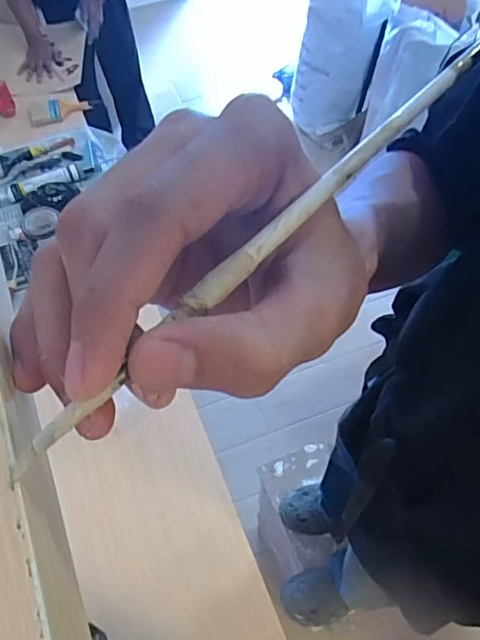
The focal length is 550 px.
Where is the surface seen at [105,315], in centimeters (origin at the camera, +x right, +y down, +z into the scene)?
(-3.0, -0.1, 12.0)

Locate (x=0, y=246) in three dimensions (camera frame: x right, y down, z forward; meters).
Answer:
(-0.662, -0.200, 1.493)

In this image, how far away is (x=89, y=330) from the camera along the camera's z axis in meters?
0.12

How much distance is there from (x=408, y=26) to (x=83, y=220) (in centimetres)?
219.4

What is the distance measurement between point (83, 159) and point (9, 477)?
163.2cm

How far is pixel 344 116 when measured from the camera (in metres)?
2.68

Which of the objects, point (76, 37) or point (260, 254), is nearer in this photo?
point (260, 254)

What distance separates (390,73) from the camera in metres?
2.10

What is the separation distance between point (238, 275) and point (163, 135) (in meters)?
0.05

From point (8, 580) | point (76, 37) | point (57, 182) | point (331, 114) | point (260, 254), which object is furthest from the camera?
point (331, 114)

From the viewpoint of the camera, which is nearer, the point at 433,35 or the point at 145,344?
the point at 145,344

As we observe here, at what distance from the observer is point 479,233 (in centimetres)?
45.1

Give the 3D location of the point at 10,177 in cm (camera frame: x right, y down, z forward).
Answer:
(-67.6, -41.6, 160.3)

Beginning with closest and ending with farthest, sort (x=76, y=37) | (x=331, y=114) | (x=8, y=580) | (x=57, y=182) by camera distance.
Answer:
(x=8, y=580)
(x=57, y=182)
(x=76, y=37)
(x=331, y=114)

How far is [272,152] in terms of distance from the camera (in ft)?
0.48

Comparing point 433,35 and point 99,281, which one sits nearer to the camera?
point 99,281

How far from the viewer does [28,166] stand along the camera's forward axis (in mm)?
1621

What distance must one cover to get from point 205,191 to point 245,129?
0.02m

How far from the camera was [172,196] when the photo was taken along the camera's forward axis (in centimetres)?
12.8

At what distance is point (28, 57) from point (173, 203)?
82.12 inches

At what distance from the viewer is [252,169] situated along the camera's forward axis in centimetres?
14.2

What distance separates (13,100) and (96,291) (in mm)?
1933

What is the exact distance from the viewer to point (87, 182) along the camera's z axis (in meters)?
1.63
